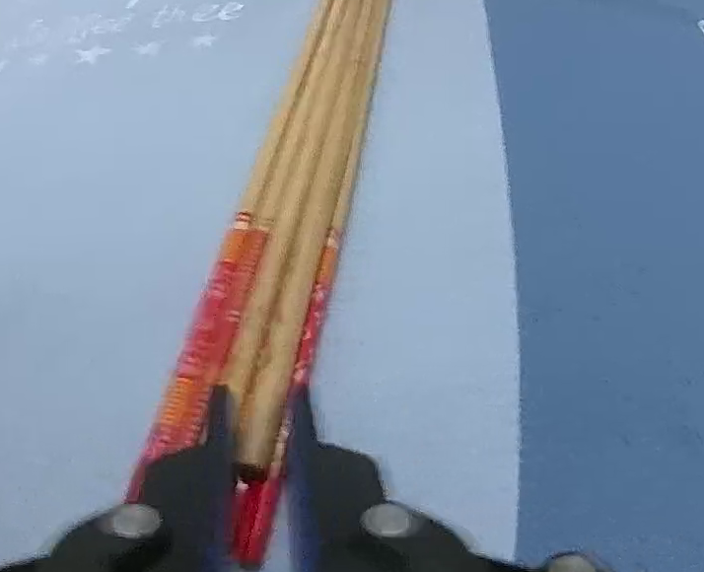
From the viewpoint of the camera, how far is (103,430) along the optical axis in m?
0.134

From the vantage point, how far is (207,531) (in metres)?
0.082

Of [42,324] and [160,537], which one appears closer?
[160,537]

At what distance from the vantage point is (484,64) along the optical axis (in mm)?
213

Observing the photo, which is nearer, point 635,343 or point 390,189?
point 635,343

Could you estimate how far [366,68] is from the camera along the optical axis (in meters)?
0.207

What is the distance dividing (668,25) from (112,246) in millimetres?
249

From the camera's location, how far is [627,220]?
16.3 cm

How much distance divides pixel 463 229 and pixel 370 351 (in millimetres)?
46

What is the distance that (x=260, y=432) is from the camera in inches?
5.01

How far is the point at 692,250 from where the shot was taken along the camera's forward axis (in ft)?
0.509

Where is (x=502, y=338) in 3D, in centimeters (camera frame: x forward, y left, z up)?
(14.4, -3.7, -1.3)

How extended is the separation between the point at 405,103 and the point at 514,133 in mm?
39

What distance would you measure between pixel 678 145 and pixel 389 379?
13.1 cm

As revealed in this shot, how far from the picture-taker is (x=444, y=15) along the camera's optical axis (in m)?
0.237

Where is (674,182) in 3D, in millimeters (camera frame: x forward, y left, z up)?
(171, -104, 31)

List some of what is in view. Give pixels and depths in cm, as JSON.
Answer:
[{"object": "mat", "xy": [699, 254], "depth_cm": 15.4}]

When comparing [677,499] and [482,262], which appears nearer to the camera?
[677,499]
